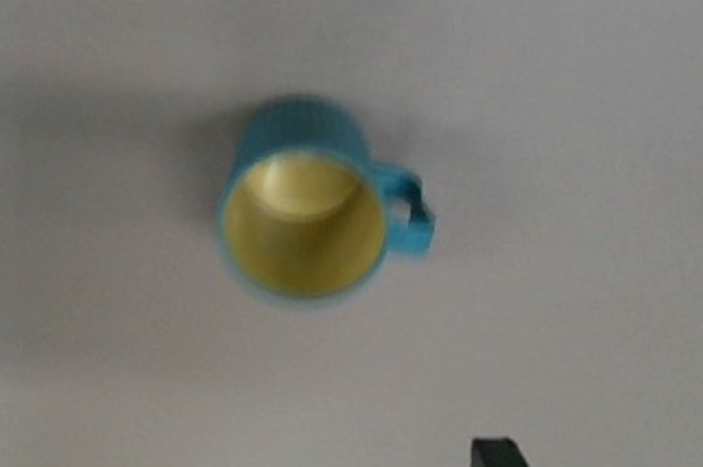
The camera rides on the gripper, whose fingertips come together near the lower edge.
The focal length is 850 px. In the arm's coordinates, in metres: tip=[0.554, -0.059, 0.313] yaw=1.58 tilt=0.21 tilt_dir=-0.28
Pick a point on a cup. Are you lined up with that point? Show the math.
Cup: at (313, 214)
Spot straight below the gripper: (288, 72)
Offset right in the image: about 0.014 m
Offset up in the image: about -0.083 m
Image right, in the arm's axes = (cos(yaw), sin(yaw)) = (cos(1.58), sin(1.58)) = (-0.009, 1.000)
Image up, in the arm's axes = (-sin(yaw), cos(yaw)) = (-1.000, -0.009)
Move = offset right * image right + offset up * image up = 0.014 * (-0.009, 1.000) + (-0.083) * (-1.000, -0.009) = (0.083, 0.015) m
New position = tip + move = (0.554, -0.059) + (0.083, 0.015) = (0.637, -0.044) m
Distance to move = sqrt(0.083^2 + 0.015^2) = 0.084 m
Lined up (within 0.02 m)? 0.084 >= 0.02, so no
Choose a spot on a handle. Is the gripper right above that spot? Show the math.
Handle: at (411, 230)
Spot straight below the gripper: (288, 72)
Offset right in the image: about 0.064 m
Offset up in the image: about -0.067 m
Image right, in the arm's axes = (cos(yaw), sin(yaw)) = (cos(1.58), sin(1.58)) = (-0.009, 1.000)
Image up, in the arm's axes = (-sin(yaw), cos(yaw)) = (-1.000, -0.009)
Move = offset right * image right + offset up * image up = 0.064 * (-0.009, 1.000) + (-0.067) * (-1.000, -0.009) = (0.066, 0.065) m
New position = tip + move = (0.554, -0.059) + (0.066, 0.065) = (0.620, 0.006) m
Distance to move = sqrt(0.066^2 + 0.065^2) = 0.093 m
Lined up (within 0.02 m)? 0.093 >= 0.02, so no
